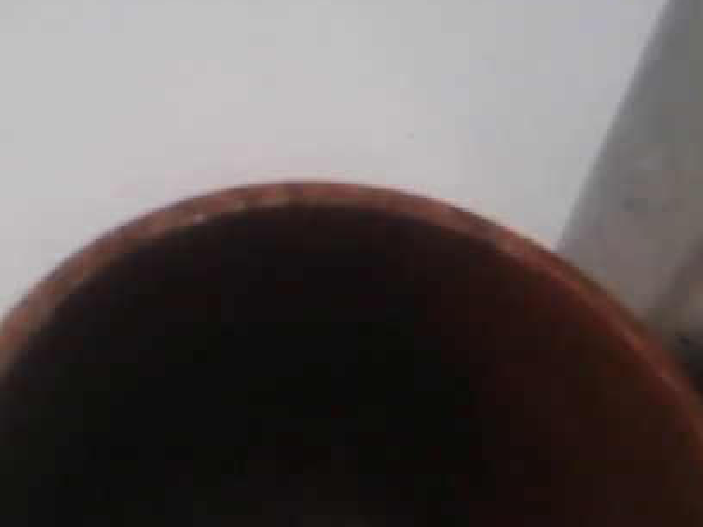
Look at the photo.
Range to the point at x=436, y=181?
216 mm

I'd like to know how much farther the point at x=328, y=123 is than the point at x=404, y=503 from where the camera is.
95 mm

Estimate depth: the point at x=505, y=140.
236 mm

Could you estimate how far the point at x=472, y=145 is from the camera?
231 mm

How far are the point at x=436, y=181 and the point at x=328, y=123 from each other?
32 mm

